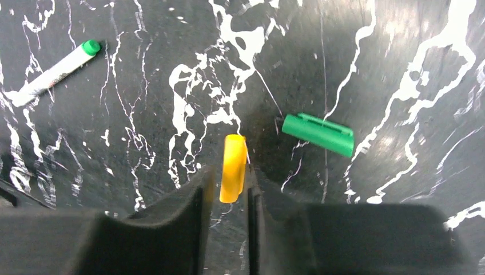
For a loop over y counting down from height-1 in top-left-origin pixel coordinates, which is reached first, the yellow cap @ <234, 144> or the white marker pen @ <86, 51>?

the yellow cap

Quick one: tapping the green cap @ <325, 134> to move it nearer the white marker pen @ <86, 51>. left or right side, as seen in the image?

right

Which side of the frame should the arm head for if it wants to avoid the white marker pen @ <86, 51>: left or right?

right

Which horizontal direction in the camera image points from the green cap @ <325, 134> toward the yellow cap @ <234, 144>: left or right?

left

If y increases upward from the bottom of the image, is the y of the yellow cap @ <234, 144> minus the y of the white marker pen @ <86, 51> negative or positive?

negative

